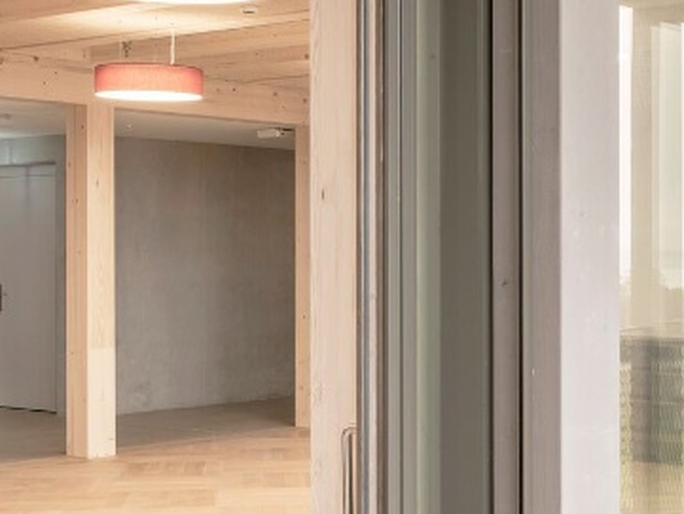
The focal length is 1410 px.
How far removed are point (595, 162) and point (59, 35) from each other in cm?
725

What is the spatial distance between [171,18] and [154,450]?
3963 mm

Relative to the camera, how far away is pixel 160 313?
14340 millimetres

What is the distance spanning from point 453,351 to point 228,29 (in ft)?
21.3

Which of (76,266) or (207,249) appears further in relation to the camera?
(207,249)

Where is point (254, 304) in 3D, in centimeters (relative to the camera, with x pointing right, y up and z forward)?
(-88, -49, 1513)

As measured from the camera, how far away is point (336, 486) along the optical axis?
2.64m

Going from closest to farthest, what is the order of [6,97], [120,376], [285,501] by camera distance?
1. [285,501]
2. [6,97]
3. [120,376]

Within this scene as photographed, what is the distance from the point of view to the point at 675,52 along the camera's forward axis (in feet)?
10.5

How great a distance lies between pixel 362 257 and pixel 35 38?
24.4 ft

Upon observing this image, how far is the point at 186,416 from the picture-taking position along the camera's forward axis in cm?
1363

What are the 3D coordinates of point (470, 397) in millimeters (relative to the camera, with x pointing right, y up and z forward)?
(242, -263, 2646)

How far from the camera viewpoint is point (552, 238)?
101 inches

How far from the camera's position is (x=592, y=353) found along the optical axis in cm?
262

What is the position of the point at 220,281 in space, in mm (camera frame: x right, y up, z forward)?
(-1209, -246, 14828)

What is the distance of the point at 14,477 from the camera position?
9.83 meters

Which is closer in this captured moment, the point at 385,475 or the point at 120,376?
the point at 385,475

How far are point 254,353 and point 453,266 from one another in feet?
41.3

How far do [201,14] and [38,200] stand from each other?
249 inches

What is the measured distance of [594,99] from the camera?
8.64 feet

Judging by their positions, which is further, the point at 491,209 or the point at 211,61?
the point at 211,61

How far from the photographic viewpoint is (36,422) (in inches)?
525

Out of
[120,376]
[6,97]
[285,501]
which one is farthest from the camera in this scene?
[120,376]
